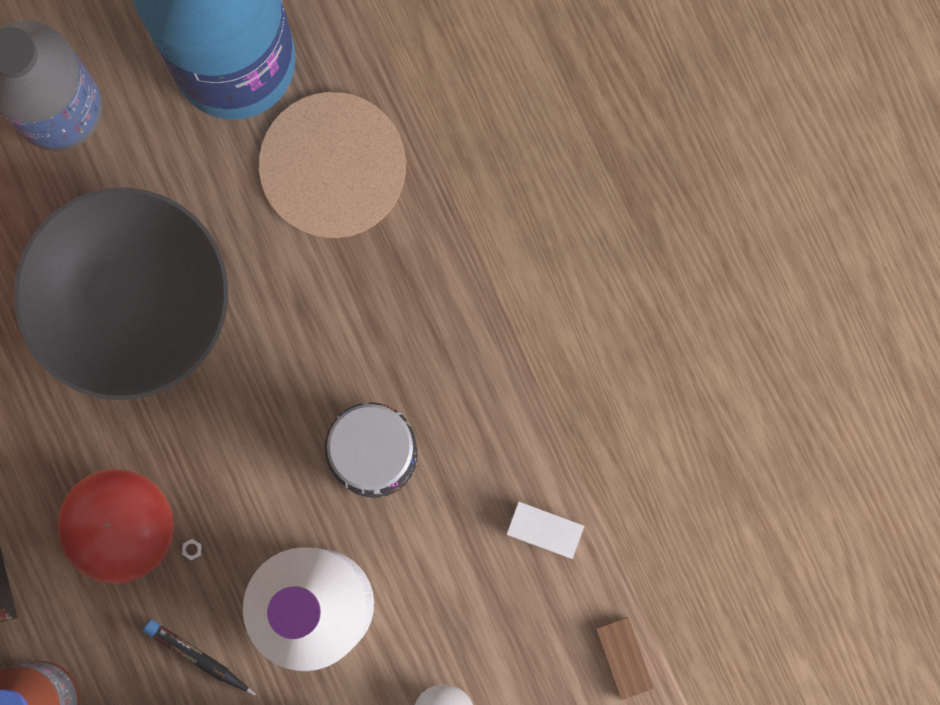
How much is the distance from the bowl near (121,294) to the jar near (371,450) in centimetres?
24
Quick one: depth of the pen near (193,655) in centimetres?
167
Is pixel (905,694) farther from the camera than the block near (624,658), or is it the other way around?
pixel (905,694)
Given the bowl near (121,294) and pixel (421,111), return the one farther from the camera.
pixel (421,111)
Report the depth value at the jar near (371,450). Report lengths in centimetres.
158
